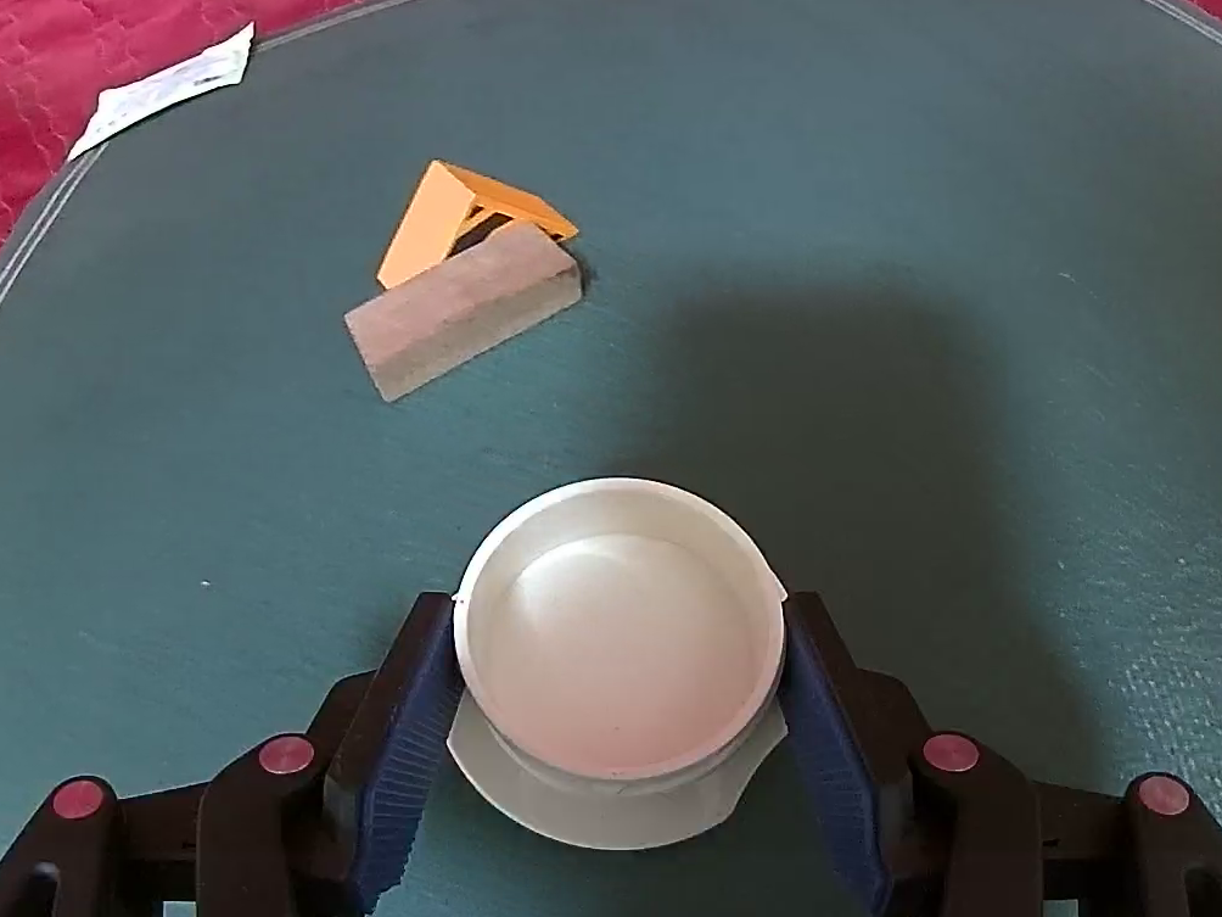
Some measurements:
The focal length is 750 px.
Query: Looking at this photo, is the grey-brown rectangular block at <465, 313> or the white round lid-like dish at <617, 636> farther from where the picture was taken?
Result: The grey-brown rectangular block, by depth.
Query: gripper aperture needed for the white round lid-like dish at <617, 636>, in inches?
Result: Probably around 1.9 inches.
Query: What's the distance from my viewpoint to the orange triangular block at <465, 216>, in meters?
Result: 0.196 meters or so.
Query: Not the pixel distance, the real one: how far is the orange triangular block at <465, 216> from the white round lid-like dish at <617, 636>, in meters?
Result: Straight line: 0.129 meters.
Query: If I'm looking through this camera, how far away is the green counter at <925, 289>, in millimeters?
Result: About 188 millimeters.
